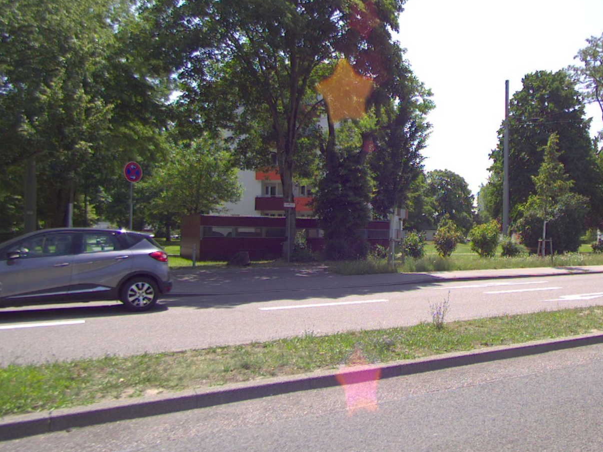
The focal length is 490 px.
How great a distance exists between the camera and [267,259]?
22244 millimetres

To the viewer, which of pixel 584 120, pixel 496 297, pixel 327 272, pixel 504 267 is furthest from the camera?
pixel 584 120

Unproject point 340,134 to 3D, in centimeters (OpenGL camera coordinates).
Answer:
(217, 484, -2720)

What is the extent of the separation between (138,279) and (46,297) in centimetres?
148

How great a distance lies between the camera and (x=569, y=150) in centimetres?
3251

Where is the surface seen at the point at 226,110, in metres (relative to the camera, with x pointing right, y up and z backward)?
(-3.24, 4.88, -22.42)

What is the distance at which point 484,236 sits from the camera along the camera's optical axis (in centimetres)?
2621

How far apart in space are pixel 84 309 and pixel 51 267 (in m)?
0.89

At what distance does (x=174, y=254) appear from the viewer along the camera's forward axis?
10.2 meters

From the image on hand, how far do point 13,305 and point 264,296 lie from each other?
15.3ft

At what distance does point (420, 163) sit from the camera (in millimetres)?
18877

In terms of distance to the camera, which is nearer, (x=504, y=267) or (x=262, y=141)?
(x=504, y=267)

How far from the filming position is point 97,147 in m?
15.8

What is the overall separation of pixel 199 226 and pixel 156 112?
7.28 meters

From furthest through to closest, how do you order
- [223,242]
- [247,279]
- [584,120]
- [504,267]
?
[584,120], [223,242], [504,267], [247,279]

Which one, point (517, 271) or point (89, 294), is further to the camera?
point (517, 271)

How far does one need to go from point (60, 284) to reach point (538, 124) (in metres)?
32.5

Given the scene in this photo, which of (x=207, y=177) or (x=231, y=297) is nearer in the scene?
(x=231, y=297)

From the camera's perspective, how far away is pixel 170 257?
1013cm

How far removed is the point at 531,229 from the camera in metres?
30.4

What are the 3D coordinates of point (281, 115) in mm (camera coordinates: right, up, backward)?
(-823, 4739, -22327)

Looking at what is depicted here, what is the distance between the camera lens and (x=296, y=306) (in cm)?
935

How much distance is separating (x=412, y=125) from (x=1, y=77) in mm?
13710
